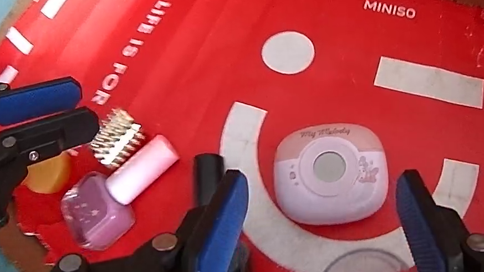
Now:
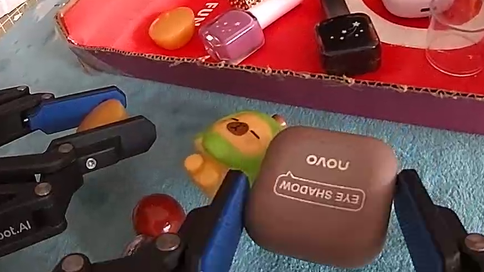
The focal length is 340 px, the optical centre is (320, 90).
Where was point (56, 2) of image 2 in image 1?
out of view
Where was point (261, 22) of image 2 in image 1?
[125, 200]
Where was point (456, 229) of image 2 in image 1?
on the gripper
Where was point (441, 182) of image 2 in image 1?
out of view
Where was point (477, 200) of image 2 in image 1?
out of view
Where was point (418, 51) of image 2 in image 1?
out of view
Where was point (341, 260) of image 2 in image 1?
out of view
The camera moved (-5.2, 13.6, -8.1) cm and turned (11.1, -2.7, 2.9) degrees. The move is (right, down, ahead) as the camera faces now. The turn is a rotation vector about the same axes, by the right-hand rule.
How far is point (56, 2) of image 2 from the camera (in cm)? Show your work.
Match in image 1: out of view, so can't triangulate
Depth ≈ 39.7 cm
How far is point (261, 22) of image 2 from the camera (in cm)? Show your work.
Match in image 1: (125, 200)
Lens distortion: too large to triangulate
Depth ≈ 22.2 cm
